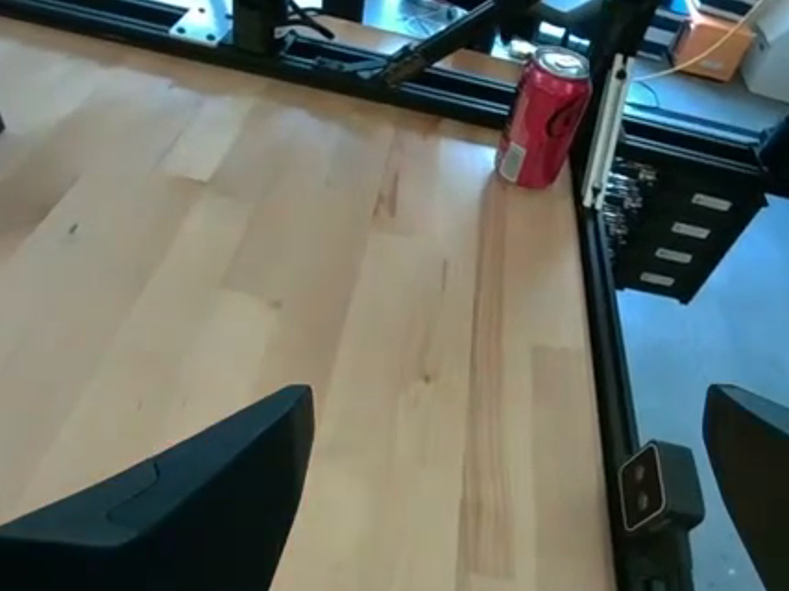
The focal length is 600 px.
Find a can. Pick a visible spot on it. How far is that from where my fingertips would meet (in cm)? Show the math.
Where the fingertips would meet: pixel (502, 410), depth ≈ 11.0 cm
Can: pixel (555, 87), depth ≈ 51.1 cm
Forward = object depth − fingertip depth = 51.1 − 11.0 = 40.1 cm
Right of the fingertips ≈ 8.3 cm
Down from the fingertips ≈ -20.6 cm
Straight-line distance = √(forward² + right² + down²) = √(40.1² + 8.3² + (-20.6)²) = 45.8 cm
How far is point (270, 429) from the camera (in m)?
0.086
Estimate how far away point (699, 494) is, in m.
0.335
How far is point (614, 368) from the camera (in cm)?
45.8
